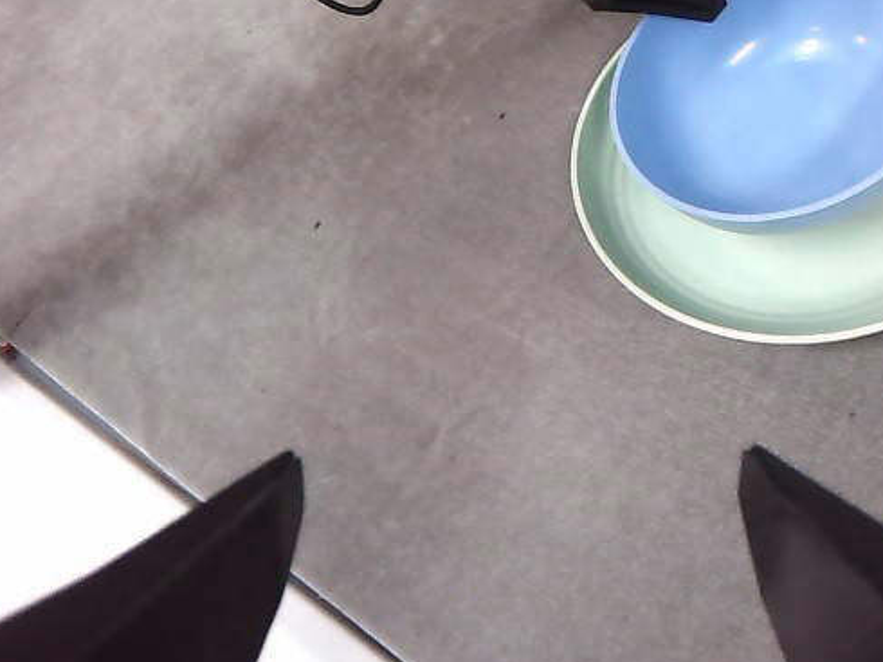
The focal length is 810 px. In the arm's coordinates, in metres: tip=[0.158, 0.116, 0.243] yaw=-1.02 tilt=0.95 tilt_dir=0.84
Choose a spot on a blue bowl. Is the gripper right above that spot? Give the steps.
Blue bowl: pixel (764, 116)
Where the gripper would land: (740, 643)
Error right in the image ≈ 0.042 m
Error up in the image ≈ 0.224 m
Image right, in the arm's axes = (cos(yaw), sin(yaw)) = (cos(-1.02), sin(-1.02)) = (0.523, -0.852)
Image up, in the arm's axes = (-sin(yaw), cos(yaw)) = (0.852, 0.523)
Move = error right × image right + error up × image up = 0.042 × (0.523, -0.852) + 0.224 × (0.852, 0.523) = (0.213, 0.081) m
Goal = tip + move = (0.158, 0.116) + (0.213, 0.081) = (0.371, 0.197) m
Length of the move = √(0.213² + 0.081²) = 0.228 m
Lined up (within 0.02 m)? 0.228 ≥ 0.02, so no
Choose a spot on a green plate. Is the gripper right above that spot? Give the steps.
Green plate: pixel (856, 275)
Where the gripper would land: (740, 643)
Error right in the image ≈ 0.067 m
Error up in the image ≈ 0.140 m
Image right, in the arm's axes = (cos(yaw), sin(yaw)) = (cos(-1.02), sin(-1.02)) = (0.523, -0.852)
Image up, in the arm's axes = (-sin(yaw), cos(yaw)) = (0.852, 0.523)
Move = error right × image right + error up × image up = 0.067 × (0.523, -0.852) + 0.140 × (0.852, 0.523) = (0.154, 0.016) m
Goal = tip + move = (0.158, 0.116) + (0.154, 0.016) = (0.312, 0.132) m
Length of the move = √(0.154² + 0.016²) = 0.155 m
Lined up (within 0.02 m)? 0.155 ≥ 0.02, so no
